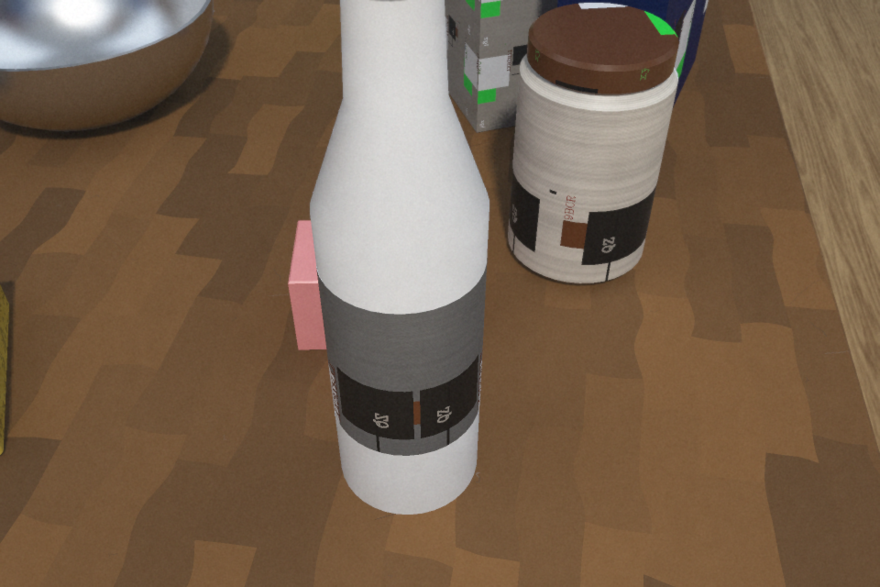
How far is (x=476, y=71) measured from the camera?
550 mm

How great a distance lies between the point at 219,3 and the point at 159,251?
337mm

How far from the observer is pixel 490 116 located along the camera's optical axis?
57.1 centimetres

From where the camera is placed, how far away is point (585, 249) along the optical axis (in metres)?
0.439

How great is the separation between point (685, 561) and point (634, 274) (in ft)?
0.573

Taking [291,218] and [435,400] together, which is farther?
[291,218]

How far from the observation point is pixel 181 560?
33.9 centimetres

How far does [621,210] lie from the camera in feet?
1.396

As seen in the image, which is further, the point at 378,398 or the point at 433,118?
the point at 378,398

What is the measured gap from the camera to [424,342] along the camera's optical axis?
0.947ft

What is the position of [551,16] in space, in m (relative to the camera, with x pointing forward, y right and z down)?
(0.412, 0.054, -0.133)

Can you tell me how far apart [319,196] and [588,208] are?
0.187 m

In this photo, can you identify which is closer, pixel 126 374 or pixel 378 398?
pixel 378 398

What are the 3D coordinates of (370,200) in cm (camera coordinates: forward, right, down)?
(25.7, -2.1, -2.8)

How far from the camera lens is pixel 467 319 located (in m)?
0.294

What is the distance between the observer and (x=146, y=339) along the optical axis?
43.1 centimetres

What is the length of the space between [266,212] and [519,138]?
0.168 metres
